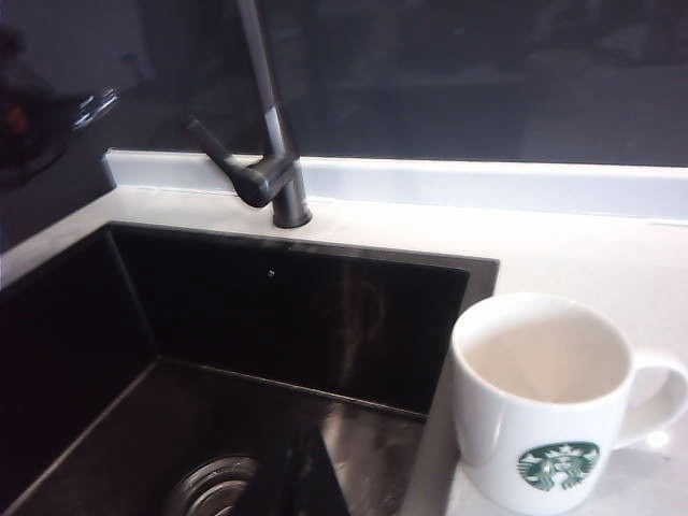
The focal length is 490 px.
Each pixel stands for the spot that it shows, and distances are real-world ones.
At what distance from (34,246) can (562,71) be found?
0.633 meters

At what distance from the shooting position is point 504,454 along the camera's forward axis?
0.236 metres

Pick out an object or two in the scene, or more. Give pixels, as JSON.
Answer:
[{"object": "sink", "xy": [214, 366]}, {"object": "mug", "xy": [550, 401]}]

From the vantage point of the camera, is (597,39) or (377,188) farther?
(377,188)

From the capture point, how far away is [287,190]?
562 mm

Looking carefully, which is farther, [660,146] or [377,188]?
[377,188]

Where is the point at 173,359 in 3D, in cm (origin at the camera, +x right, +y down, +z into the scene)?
(-23.2, 13.5, 64.4)

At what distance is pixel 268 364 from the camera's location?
59.2 centimetres

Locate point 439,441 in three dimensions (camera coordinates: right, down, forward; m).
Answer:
(0.054, 0.113, 0.300)

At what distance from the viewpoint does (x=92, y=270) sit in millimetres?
567

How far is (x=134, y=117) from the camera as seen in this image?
678mm

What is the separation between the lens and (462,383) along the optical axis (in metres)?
0.240

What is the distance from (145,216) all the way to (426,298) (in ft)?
1.315

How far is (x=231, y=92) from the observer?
1.999 ft

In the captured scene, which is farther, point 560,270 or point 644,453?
point 560,270

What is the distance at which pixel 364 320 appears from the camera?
502mm

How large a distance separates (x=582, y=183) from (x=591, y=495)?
0.338 m

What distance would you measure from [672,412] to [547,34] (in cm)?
36.3
